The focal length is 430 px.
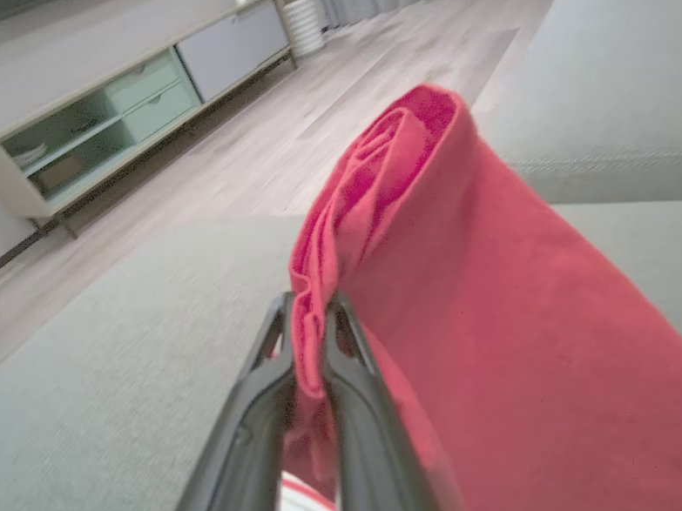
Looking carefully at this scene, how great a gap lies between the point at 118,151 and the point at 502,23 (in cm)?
190.0

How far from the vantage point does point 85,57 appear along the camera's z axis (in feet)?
6.650

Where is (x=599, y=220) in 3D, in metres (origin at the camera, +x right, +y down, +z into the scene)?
(0.185, -0.025, 0.323)

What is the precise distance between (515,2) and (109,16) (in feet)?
6.908

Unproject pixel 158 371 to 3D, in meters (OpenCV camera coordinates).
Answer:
(-0.144, 0.092, 0.327)

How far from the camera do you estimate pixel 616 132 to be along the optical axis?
0.452 meters

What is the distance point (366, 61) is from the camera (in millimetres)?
2412

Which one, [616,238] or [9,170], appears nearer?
[616,238]

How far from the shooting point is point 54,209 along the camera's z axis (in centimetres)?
171.8

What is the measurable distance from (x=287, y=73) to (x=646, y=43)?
260.6 cm

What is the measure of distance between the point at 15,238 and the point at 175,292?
6.281 ft

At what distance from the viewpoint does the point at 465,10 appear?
258.8 cm

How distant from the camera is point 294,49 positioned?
300.7 cm

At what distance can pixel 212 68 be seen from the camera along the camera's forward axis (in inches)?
90.10

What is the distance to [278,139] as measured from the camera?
1883 millimetres

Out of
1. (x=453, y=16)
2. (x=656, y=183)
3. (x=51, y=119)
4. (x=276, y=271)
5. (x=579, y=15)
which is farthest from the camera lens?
(x=453, y=16)

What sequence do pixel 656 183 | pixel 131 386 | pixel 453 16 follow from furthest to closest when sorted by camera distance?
pixel 453 16 > pixel 656 183 > pixel 131 386

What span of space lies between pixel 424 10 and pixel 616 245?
3127 millimetres

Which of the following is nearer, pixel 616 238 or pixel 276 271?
pixel 616 238

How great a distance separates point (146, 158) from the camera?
2.373 meters

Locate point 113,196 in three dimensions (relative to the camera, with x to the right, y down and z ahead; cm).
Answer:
(-113.5, -29.7, 206.7)

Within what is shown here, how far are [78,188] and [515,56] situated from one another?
184.3 cm

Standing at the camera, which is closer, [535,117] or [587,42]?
[535,117]
